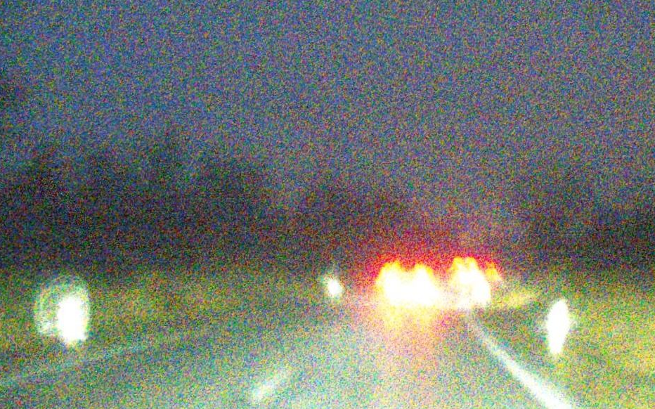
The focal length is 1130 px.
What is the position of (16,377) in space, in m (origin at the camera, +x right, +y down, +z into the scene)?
(-4.34, 2.31, 16.13)

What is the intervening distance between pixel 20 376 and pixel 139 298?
2226 cm

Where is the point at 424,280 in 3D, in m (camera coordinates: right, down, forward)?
(3.81, 2.83, 44.44)

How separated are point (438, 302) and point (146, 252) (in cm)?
1226

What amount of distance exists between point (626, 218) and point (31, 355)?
17327 mm

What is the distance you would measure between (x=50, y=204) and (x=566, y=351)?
20868 millimetres

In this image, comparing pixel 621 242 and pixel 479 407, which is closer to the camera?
pixel 479 407

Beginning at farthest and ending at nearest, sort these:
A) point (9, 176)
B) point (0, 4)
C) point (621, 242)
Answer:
point (9, 176), point (0, 4), point (621, 242)

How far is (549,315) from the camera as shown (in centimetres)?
2140

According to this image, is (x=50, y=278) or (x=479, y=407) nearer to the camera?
(x=479, y=407)

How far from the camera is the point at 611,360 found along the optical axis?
21.0 metres

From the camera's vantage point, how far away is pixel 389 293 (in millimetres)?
44372

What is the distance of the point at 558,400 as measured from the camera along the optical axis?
13.9 metres

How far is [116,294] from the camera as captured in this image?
36.9 m

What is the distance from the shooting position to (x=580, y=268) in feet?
134

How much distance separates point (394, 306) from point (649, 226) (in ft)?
49.4

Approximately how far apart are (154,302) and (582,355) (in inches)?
800

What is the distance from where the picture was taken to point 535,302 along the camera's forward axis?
21.4 metres

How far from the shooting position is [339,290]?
2744 inches

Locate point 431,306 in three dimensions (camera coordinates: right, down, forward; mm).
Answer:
(4121, 3868, 44733)

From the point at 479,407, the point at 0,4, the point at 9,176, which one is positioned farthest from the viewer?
the point at 9,176

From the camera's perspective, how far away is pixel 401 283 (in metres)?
44.5
